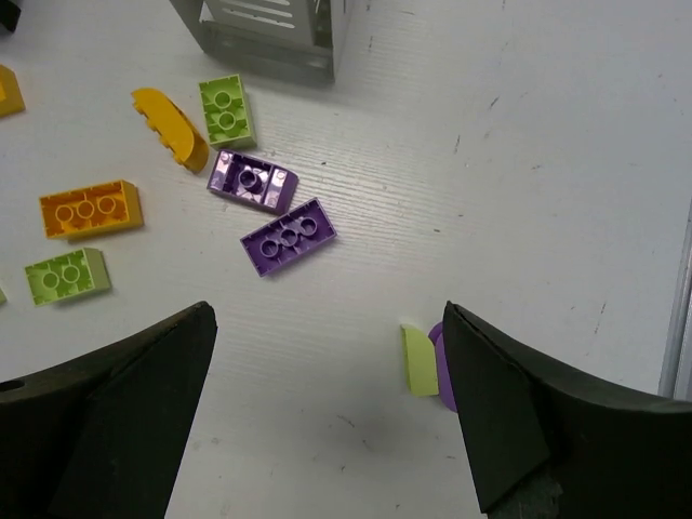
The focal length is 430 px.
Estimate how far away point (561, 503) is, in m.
0.072
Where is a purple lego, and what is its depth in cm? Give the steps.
Pixel: (301, 231)
Opposite edges: (251, 259), (327, 216)
Size in the image = sqrt((327 - 251)**2 + (259 - 216)**2) = 87 px
Real size ~ 6.4 cm
Depth = focal length * real size / size in the image = 430 * 6.4 / 87 = 31.6 cm
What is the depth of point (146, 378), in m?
0.098
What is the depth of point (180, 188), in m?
0.330
